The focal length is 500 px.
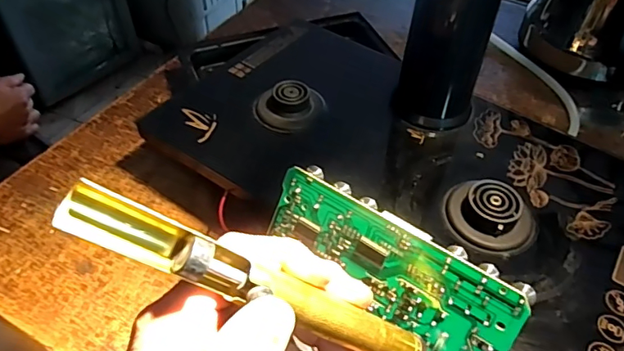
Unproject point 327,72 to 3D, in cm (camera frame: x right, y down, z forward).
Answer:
(1.3, -8.9, 42.8)

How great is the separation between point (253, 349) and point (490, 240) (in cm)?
18.6

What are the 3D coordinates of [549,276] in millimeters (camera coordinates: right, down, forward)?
(144, 61, 298)

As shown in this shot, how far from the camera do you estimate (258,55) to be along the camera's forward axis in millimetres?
441

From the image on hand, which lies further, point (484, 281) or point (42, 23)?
point (42, 23)

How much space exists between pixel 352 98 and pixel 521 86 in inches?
8.17

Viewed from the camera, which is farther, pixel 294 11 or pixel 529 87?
pixel 294 11

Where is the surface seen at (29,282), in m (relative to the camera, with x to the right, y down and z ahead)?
(-0.187, 0.071, 0.343)

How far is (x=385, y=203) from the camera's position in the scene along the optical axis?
0.333 meters

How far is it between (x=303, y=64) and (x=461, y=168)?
16.7 centimetres

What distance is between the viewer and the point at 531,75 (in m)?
0.513

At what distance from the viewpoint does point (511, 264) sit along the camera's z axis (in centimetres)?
30.4

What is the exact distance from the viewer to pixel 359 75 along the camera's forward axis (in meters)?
0.427

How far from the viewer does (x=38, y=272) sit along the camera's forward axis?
13.70 inches

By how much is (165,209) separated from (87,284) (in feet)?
0.244

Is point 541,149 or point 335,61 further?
point 335,61

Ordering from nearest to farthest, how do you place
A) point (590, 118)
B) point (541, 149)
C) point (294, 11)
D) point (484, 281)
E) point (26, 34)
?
point (484, 281) < point (541, 149) < point (590, 118) < point (294, 11) < point (26, 34)

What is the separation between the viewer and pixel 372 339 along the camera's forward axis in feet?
0.750

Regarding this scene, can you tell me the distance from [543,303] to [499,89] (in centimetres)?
27.2

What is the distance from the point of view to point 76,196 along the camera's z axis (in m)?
0.180

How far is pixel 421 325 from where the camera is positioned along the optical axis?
271 millimetres

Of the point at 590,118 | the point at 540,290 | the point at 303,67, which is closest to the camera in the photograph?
the point at 540,290

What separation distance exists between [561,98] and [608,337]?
0.281 metres
